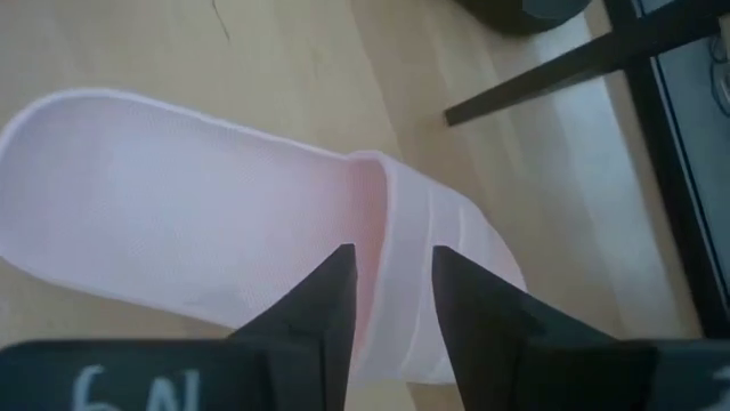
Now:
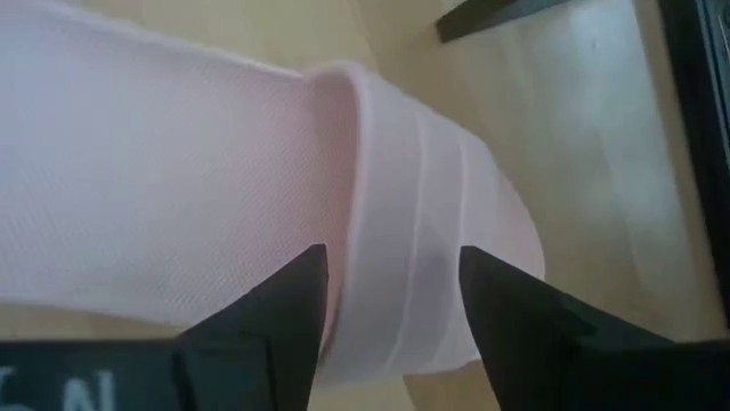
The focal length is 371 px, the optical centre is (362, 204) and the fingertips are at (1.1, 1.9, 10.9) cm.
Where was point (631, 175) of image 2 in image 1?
[612, 232]
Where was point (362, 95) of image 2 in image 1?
[391, 180]
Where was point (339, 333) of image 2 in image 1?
[368, 340]
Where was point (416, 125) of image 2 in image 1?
[428, 196]
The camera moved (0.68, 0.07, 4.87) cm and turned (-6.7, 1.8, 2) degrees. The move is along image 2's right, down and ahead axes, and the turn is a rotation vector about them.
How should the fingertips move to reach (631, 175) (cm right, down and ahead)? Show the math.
Match in image 1: (612, 232)
Lens distortion: small
With the camera's turn undone = (612, 232) rotated by (6.7, -1.8, -2) degrees = (595, 180)
Disparity in x = 595 - 631 = -36 px
Pixels from centre = 595 - 362 = 233 px
Depth = (focal length · move right - pixels from centre · move ahead) / disparity = (371 · 0.68 - 233 · 4.87) / (-36) = (252.28 - 1134.71) / (-36) = -882.43 / (-36) = 24.5 cm
Right of the camera ≈ 18.0 cm
Down from the camera ≈ -2.0 cm
From the fingertips = (right, down, depth) - fingertips = (18.0, -2.0, 24.5) - (1.1, 1.9, 10.9) = (16.9, -3.9, 13.6) cm
Between the fingers? no
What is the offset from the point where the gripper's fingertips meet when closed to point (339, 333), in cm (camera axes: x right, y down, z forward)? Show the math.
Match in image 1: (368, 340)
Lens distortion: small
With the camera's turn undone = (368, 340) rotated by (6.7, -1.8, -2) degrees = (360, 293)
Disparity in y = 293 - 333 = -40 px
Pixels from centre = 293 - 204 = 89 px
Depth = (focal length · move down - pixels from centre · move ahead) / disparity = (371 · 0.07 - 89 · 4.87) / (-40) = (25.97 - 433.43) / (-40) = -407.46 / (-40) = 10.2 cm
Right of the camera = (x - centre x) · depth / focal length = (339 - 362) · 10.2 / 371 = -0.6 cm
Down from the camera = (y - centre y) · depth / focal length = (333 - 204) · 10.2 / 371 = 3.5 cm
From the fingertips = (right, down, depth) - fingertips = (-0.6, 3.5, 10.2) - (1.1, 1.9, 10.9) = (-1.7, 1.6, -0.7) cm
Between the fingers? maybe
